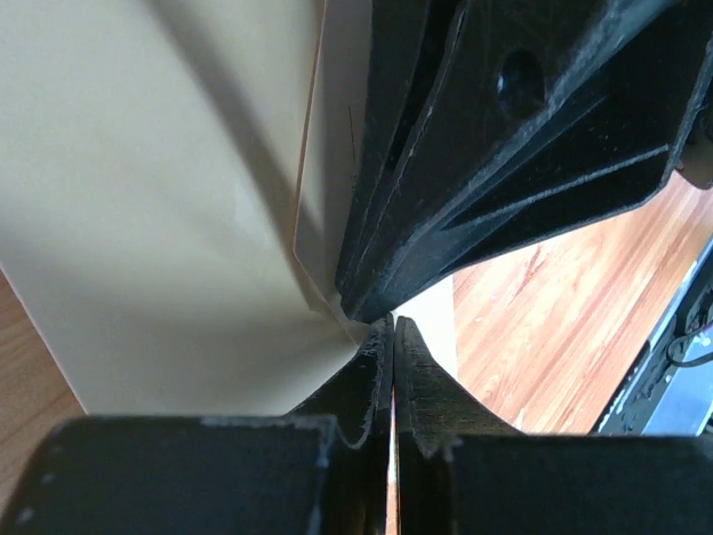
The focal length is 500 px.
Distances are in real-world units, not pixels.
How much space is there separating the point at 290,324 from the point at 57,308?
0.171ft

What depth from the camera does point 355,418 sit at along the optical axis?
0.08 meters

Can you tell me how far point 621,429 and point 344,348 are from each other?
36.7cm

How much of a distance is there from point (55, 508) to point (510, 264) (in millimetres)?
182

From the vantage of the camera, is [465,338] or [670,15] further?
[465,338]

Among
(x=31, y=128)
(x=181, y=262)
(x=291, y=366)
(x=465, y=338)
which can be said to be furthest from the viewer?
(x=465, y=338)

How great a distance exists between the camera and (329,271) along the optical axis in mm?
131

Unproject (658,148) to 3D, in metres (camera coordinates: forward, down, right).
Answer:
(0.087, -0.022, 0.056)

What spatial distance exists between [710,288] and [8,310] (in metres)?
0.53

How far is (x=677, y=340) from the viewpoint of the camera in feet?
1.42

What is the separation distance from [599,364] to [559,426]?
51mm

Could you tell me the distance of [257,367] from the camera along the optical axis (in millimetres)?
126

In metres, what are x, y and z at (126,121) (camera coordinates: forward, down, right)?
(0.090, -0.026, -0.040)

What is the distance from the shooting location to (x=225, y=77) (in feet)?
0.32

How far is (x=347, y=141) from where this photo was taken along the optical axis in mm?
121

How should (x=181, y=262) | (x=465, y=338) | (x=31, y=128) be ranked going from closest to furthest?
(x=31, y=128)
(x=181, y=262)
(x=465, y=338)

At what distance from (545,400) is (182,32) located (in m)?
0.25

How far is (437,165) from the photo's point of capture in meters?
0.08

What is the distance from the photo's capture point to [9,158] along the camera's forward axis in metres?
0.08

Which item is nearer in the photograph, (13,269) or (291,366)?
(13,269)

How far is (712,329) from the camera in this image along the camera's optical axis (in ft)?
1.72

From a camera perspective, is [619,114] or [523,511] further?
[619,114]

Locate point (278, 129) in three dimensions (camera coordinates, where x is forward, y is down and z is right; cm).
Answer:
(11.0, -3.0, -1.7)
